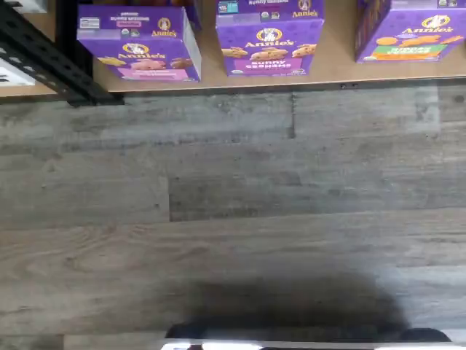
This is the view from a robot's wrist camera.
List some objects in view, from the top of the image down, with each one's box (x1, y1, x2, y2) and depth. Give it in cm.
purple snack box: [216, 0, 325, 76], 59.7 cm
purple snack box: [356, 0, 466, 63], 61.7 cm
black metal shelf frame: [0, 0, 123, 106], 63.8 cm
purple snack box: [78, 5, 201, 82], 57.8 cm
white box: [0, 58, 36, 88], 71.9 cm

